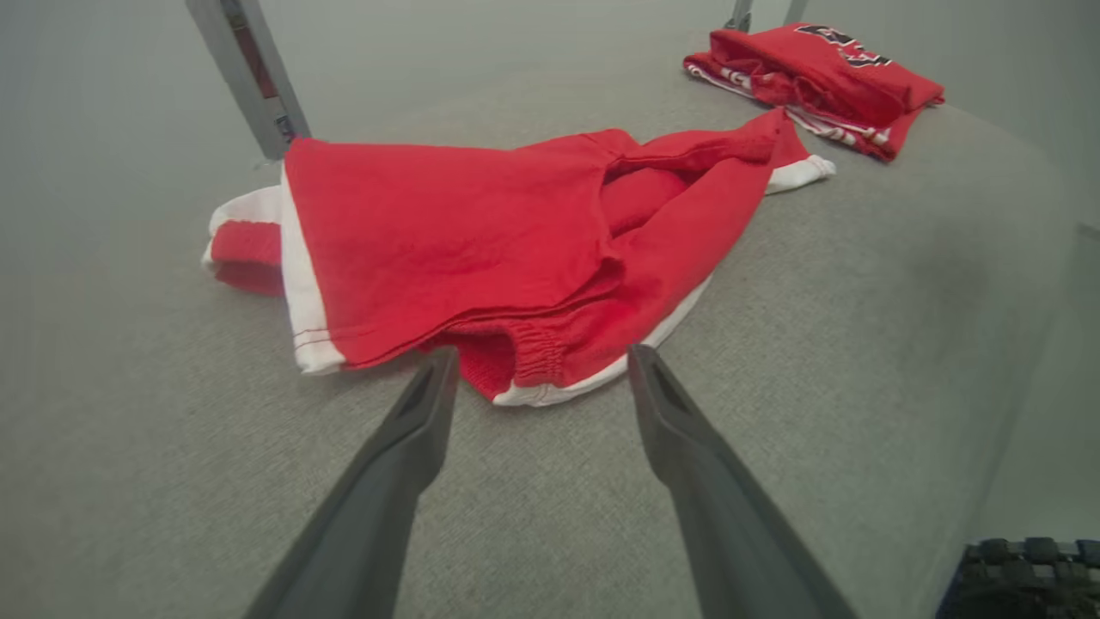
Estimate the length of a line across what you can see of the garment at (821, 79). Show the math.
Physical size ≈ 18.8 cm
Edges: (717, 30), (912, 122)
Apparent size = √((912 - 717)² + (122 - 30)²) = 216 px
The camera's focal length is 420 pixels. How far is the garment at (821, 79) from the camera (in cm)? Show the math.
Depth = focal length · physical size / apparent size = 420 · 18.8 / 216 = 36.6 cm
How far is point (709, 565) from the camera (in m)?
0.063
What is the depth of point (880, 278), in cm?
24.6
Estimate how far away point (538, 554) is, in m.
0.152
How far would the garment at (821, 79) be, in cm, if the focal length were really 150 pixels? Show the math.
Depth = focal length · physical size / apparent size = 150 · 18.8 / 216 = 13.1 cm
